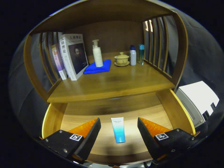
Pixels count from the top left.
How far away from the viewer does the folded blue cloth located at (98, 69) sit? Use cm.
37.4
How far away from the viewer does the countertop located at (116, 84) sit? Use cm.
28.0
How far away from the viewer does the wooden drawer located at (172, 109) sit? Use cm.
20.6
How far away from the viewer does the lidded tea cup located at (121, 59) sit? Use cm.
37.4
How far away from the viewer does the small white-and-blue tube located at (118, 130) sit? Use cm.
21.2
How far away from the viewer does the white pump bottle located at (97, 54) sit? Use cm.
36.7
